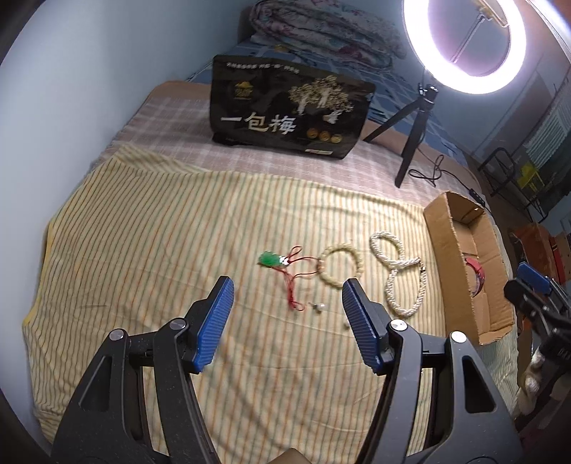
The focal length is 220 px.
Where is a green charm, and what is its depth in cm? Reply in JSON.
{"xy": [270, 260], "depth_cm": 24.5}
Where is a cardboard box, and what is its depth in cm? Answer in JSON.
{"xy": [460, 231], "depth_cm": 34.8}
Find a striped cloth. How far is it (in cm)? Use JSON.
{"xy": [141, 242], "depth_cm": 21.3}
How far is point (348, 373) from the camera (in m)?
0.195
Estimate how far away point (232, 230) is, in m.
0.251
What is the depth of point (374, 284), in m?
0.256
